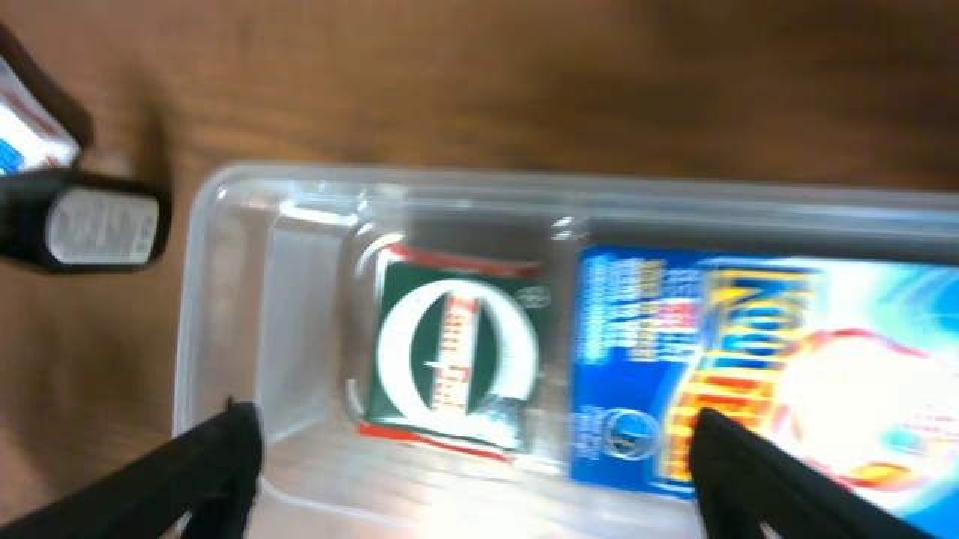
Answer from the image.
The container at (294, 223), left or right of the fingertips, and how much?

9.9 cm to the left

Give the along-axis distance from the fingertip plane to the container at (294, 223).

17.7 cm

